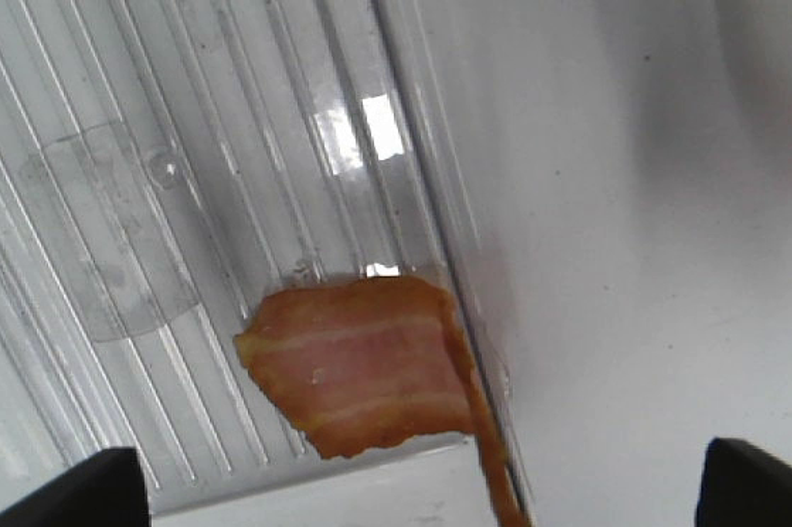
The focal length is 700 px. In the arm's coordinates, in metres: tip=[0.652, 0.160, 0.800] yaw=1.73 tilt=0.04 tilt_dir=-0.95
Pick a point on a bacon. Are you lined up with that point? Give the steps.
Bacon: pixel (363, 369)
Where the gripper would land: (426, 342)
Offset right in the image ≈ -0.016 m
Offset up in the image ≈ -0.007 m
Image right, in the arm's axes = (cos(yaw), sin(yaw)) = (cos(1.73), sin(1.73)) = (-0.159, 0.987)
Image up, in the arm's axes = (-sin(yaw), cos(yaw)) = (-0.987, -0.159)
Move = offset right × image right + offset up × image up = -0.016 × (-0.159, 0.987) + (-0.007) × (-0.987, -0.159) = (0.009, -0.015) m
New position = tip + move = (0.652, 0.160) + (0.009, -0.015) = (0.661, 0.145) m
Distance to move = √(0.009² + (-0.015)²) = 0.017 m
Lined up (within 0.02 m)? 0.017 < 0.02, so yes
